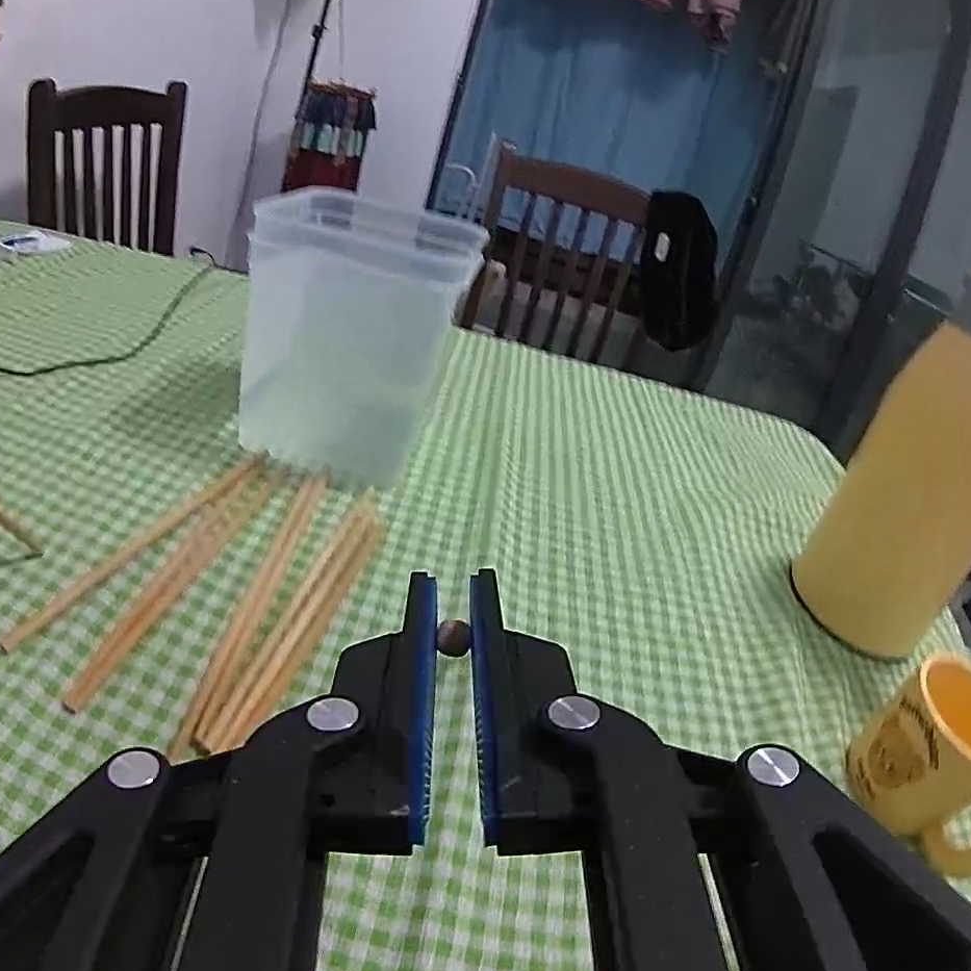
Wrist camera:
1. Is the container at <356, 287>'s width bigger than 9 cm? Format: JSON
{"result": true}
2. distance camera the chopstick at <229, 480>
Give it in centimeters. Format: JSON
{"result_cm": 41.4}
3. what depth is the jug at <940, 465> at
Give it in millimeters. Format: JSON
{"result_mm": 353}
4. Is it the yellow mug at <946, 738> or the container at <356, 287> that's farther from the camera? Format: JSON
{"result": "container"}
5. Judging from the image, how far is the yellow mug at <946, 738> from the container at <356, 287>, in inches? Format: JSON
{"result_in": 17.1}
